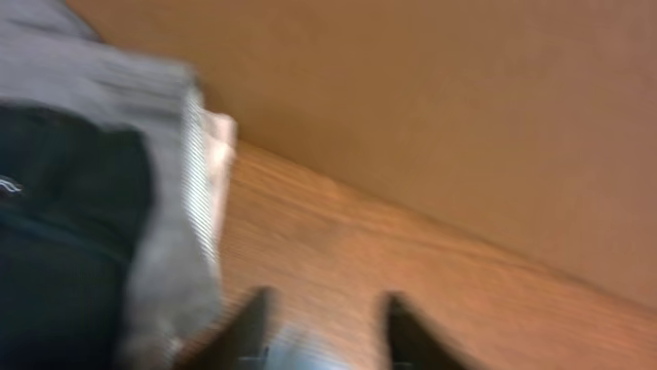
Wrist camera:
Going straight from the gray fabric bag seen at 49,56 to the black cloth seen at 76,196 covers 9.7 centimeters.
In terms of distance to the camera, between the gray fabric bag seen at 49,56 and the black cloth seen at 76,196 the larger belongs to the gray fabric bag.
